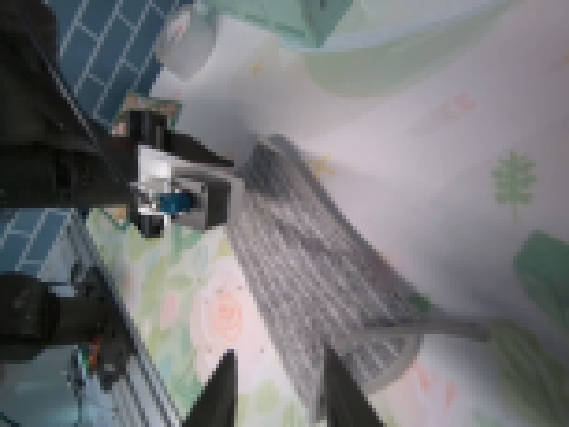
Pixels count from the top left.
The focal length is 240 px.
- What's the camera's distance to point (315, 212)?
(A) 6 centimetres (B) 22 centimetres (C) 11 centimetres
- B
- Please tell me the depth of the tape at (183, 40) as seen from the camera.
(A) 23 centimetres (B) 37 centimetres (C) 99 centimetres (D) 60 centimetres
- B
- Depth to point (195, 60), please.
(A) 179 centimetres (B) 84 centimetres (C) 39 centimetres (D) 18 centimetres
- C
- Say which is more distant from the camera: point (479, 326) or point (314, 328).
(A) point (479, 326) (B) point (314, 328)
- B
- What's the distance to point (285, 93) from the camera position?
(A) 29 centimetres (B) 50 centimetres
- A
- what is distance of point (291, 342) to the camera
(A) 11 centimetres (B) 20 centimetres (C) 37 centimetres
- B
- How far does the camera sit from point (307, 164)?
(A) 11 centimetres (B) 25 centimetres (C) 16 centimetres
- B
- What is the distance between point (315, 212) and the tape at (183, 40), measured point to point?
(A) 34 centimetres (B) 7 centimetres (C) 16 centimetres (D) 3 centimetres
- A
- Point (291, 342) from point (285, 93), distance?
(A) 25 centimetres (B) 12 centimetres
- A
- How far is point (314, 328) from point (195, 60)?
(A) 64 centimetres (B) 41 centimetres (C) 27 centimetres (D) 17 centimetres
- B
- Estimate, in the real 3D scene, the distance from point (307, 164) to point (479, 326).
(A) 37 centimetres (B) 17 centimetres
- B
